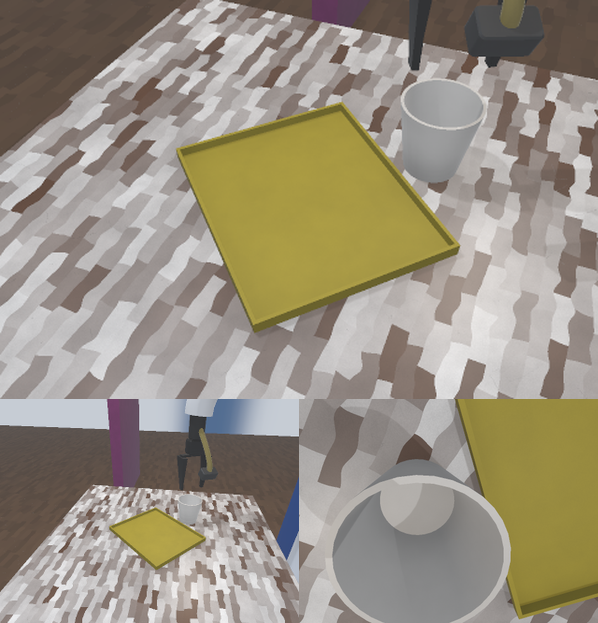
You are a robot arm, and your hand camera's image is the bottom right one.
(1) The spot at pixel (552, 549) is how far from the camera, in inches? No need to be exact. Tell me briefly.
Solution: Measured from the camera, the spot at pixel (552, 549) is 8 in away.
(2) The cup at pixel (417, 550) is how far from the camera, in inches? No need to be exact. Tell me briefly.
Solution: Measured from the camera, the cup at pixel (417, 550) is 7 in away.
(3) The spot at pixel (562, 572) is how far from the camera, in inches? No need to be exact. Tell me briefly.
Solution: Measured from the camera, the spot at pixel (562, 572) is 9 in away.
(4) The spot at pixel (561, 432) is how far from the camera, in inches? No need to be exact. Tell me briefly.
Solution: Measured from the camera, the spot at pixel (561, 432) is 7 in away.
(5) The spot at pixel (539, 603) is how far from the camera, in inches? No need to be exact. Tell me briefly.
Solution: Measured from the camera, the spot at pixel (539, 603) is 9 in away.
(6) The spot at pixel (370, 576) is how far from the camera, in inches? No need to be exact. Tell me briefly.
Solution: Measured from the camera, the spot at pixel (370, 576) is 6 in away.
